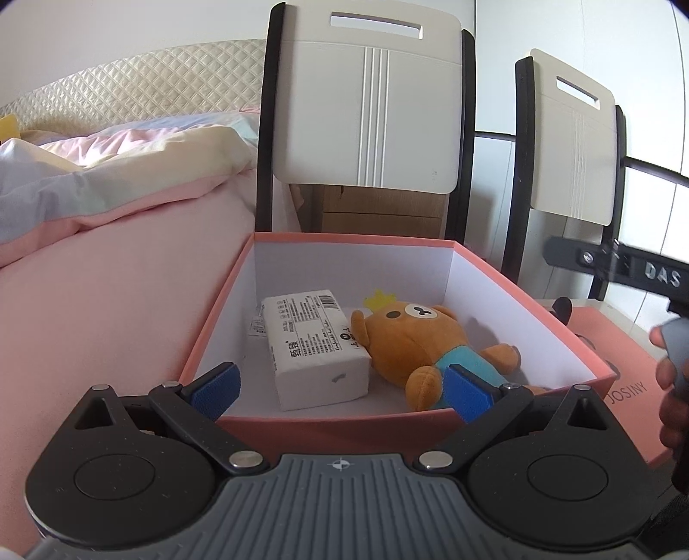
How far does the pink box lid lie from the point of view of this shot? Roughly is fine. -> Maybe 32 centimeters.
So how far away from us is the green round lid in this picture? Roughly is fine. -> I can't answer that: there isn't a green round lid in the photo.
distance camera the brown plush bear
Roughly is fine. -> 28 centimeters from the camera.
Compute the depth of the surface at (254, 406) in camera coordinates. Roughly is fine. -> It's 28 centimeters away.
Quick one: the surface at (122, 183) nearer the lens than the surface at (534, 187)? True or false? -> true
